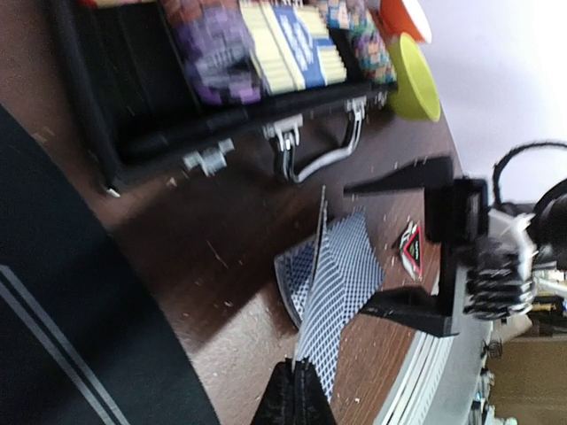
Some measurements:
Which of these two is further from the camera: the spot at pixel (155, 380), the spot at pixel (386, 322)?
My answer is the spot at pixel (386, 322).
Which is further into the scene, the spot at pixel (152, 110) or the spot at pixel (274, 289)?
The spot at pixel (274, 289) lies farther out.
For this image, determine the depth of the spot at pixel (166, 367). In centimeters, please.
About 12.2 cm.
